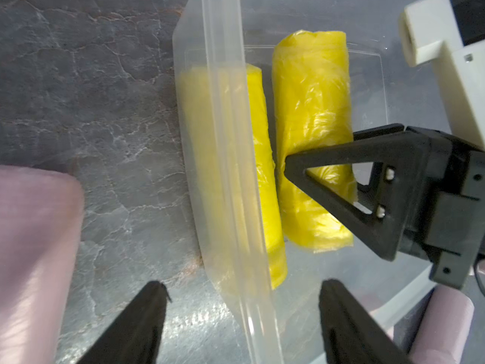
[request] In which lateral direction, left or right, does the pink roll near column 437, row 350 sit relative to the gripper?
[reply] right
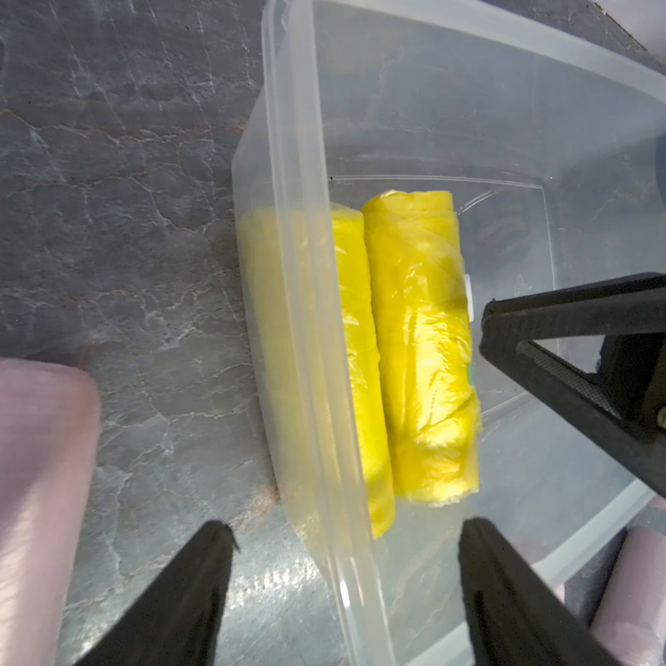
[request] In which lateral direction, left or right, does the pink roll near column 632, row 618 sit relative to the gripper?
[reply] right
